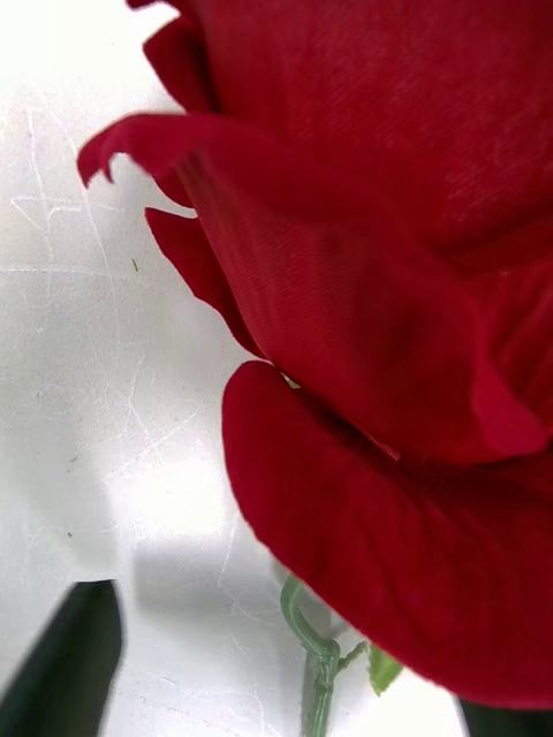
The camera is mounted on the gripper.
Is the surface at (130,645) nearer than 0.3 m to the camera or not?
Yes.
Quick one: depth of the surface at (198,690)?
0.127 m.
